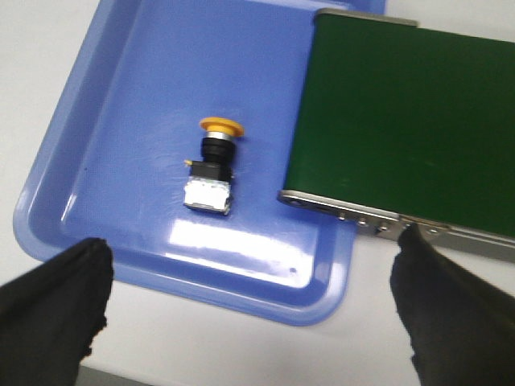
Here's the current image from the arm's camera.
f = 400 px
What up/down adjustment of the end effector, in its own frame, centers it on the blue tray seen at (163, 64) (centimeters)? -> Up: 3.9 cm
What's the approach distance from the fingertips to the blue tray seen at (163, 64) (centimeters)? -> 30.2 cm
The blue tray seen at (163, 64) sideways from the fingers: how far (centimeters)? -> Left: 8.6 cm
